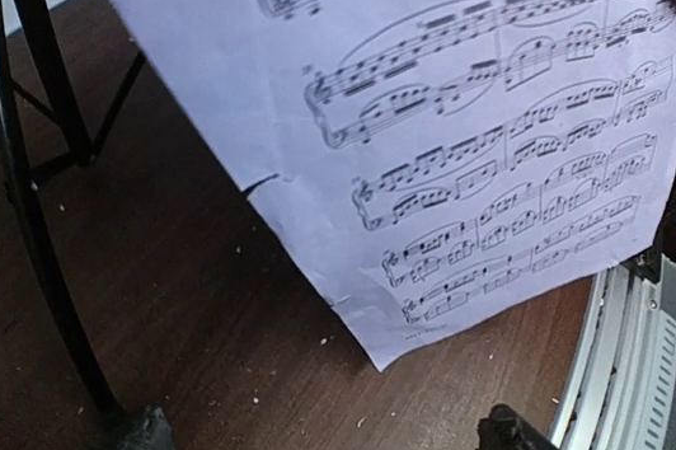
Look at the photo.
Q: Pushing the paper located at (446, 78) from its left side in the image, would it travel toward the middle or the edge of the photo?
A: the edge
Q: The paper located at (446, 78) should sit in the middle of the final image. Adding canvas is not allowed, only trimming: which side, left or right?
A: left
